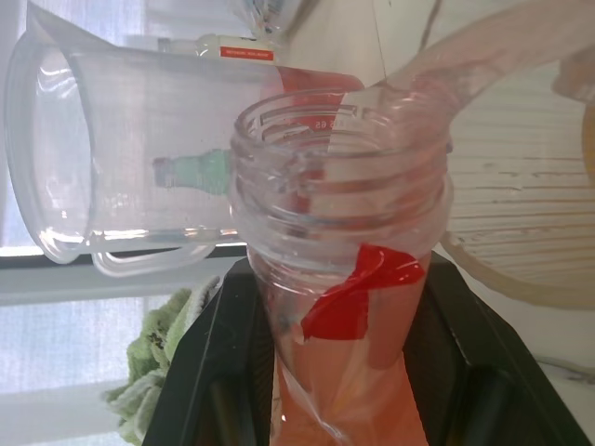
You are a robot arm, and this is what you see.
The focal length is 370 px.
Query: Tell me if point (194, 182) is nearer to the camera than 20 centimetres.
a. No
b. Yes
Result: a
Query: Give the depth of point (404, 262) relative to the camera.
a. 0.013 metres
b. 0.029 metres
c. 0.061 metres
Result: c
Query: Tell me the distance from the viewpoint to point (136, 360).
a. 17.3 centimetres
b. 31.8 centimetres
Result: b
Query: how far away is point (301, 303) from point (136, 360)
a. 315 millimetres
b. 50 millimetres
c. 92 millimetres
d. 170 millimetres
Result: a
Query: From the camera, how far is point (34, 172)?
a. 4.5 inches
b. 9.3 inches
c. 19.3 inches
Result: b
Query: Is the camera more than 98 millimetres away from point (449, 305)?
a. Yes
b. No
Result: b
